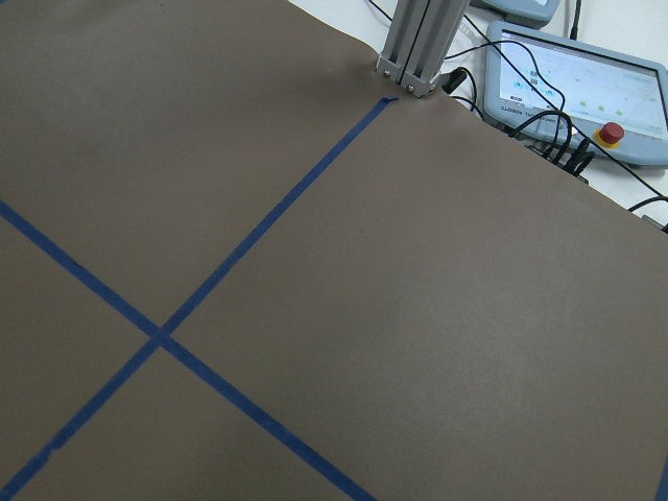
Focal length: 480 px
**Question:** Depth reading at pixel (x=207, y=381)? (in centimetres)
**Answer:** 36.8

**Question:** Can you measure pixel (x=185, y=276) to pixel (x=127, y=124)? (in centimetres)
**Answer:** 17.5

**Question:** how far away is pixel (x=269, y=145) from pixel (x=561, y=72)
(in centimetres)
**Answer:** 50.7

